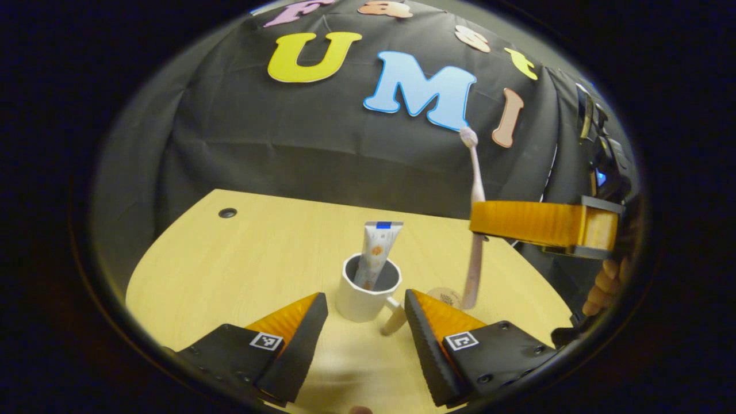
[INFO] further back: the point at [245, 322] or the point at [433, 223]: point at [433, 223]
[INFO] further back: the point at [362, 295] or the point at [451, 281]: point at [451, 281]
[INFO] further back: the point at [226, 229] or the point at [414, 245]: point at [414, 245]
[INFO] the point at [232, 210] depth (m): 0.425
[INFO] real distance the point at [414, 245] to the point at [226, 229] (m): 0.507
